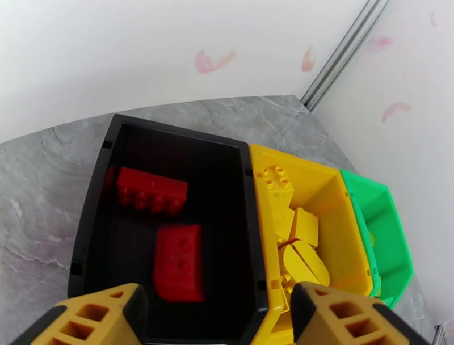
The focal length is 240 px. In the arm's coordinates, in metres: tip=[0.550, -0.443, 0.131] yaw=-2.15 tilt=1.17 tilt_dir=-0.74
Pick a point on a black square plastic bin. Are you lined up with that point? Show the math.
Black square plastic bin: pixel (176, 132)
Spot straight below the gripper: (174, 313)
Error right in the image ~ -0.027 m
Error up in the image ~ 0.127 m
Image right, in the arm's axes = (cos(yaw), sin(yaw)) = (cos(-2.15), sin(-2.15)) = (-0.547, -0.837)
Image up, in the arm's axes = (-sin(yaw), cos(yaw)) = (0.837, -0.547)
Move = error right * image right + error up * image up = -0.027 * (-0.547, -0.837) + 0.127 * (0.837, -0.547) = (0.121, -0.047) m
Goal = tip + move = (0.550, -0.443) + (0.121, -0.047) = (0.671, -0.490) m
Distance to move = sqrt(0.121**2 + (-0.047)**2) = 0.130 m
Lined up (within 0.02 m)? 0.130 >= 0.02, so no
